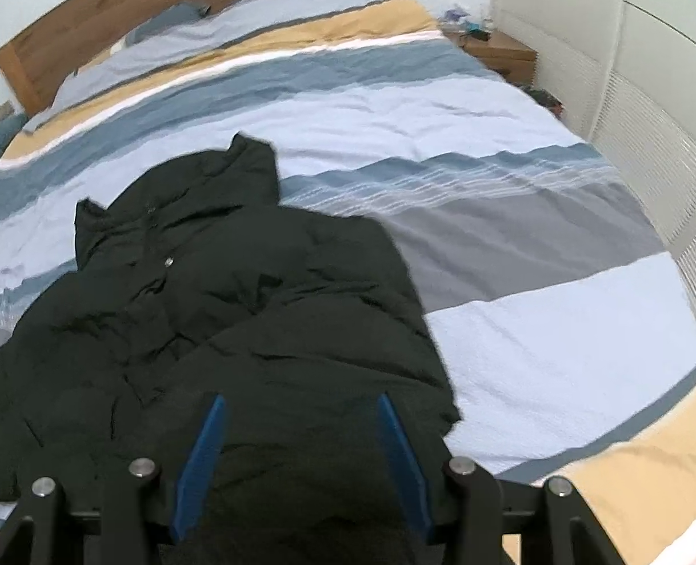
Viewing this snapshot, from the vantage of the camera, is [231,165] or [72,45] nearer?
[231,165]

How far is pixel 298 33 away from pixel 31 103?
142.4 centimetres

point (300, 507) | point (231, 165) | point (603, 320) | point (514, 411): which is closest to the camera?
point (300, 507)

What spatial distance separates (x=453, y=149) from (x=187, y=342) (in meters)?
0.504

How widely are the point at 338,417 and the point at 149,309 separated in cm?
25.5

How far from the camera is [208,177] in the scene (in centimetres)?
44.3

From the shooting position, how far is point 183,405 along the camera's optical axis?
0.240 meters

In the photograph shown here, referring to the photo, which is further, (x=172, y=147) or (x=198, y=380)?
(x=172, y=147)

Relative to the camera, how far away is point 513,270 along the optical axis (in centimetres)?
40.9

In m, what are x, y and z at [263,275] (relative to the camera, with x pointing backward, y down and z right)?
(-0.350, -0.008, -0.085)

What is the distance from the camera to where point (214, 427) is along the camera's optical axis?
0.305 feet

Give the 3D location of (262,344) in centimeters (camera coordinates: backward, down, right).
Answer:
(-27.6, 5.0, -6.9)

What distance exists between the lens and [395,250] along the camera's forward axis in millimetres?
375

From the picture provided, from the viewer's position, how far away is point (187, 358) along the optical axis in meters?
0.279

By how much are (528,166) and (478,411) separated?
0.427 m

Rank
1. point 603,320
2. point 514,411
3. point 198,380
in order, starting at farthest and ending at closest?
point 603,320 → point 514,411 → point 198,380

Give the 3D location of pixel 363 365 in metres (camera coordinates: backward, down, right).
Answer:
(-0.269, 0.064, 0.013)

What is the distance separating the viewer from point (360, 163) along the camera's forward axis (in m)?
0.545

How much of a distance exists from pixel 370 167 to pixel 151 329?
39.3cm

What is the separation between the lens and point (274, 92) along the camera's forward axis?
2.431 ft

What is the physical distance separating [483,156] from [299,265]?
1.294 feet

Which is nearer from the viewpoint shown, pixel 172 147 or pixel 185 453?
pixel 185 453

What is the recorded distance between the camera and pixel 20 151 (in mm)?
850
